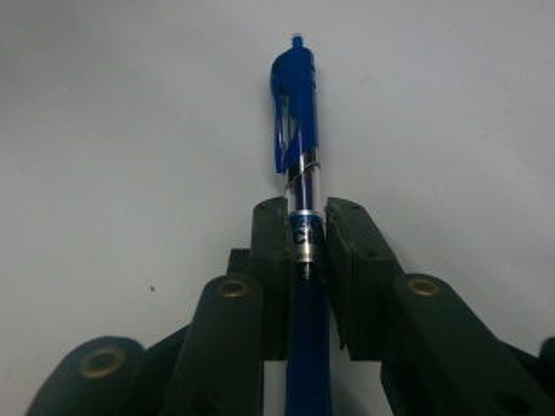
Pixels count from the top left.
1. The blue pen at pixel (297, 122) is how far from the camera?
0.104m
2. From the camera's point of view, is the surface at (174, 182) or the surface at (378, 285) farther away?
the surface at (174, 182)
3. Looking at this photo, what's the depth of the surface at (439, 292)?
0.068m
